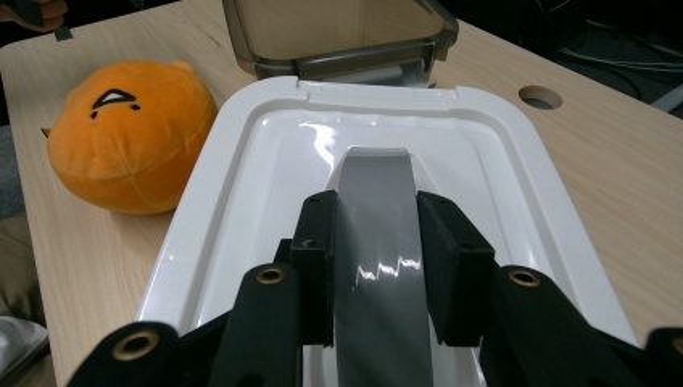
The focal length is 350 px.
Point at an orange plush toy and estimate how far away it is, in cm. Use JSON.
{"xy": [129, 133], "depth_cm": 23.5}
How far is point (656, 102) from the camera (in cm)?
148.1
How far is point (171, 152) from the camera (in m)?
0.251
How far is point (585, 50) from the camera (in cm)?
184.9
